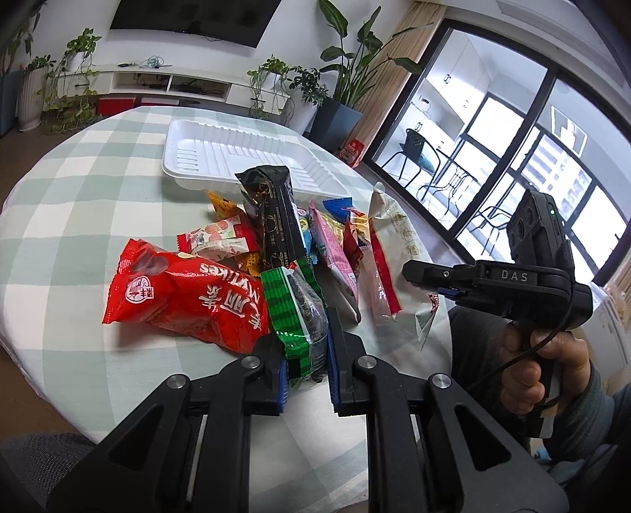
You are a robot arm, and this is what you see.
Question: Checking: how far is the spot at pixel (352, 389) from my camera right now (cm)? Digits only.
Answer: 7

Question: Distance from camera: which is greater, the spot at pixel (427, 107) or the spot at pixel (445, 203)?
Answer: spot at pixel (445, 203)

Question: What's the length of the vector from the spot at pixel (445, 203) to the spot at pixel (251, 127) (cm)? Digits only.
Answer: 349

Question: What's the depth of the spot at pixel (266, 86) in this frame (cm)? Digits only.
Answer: 166

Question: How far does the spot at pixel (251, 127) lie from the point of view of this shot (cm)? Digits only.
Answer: 51

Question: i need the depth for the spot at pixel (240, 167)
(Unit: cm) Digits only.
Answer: 34

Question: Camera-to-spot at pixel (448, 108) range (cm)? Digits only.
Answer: 267

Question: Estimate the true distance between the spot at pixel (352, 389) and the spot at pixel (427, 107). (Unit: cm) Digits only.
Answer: 361

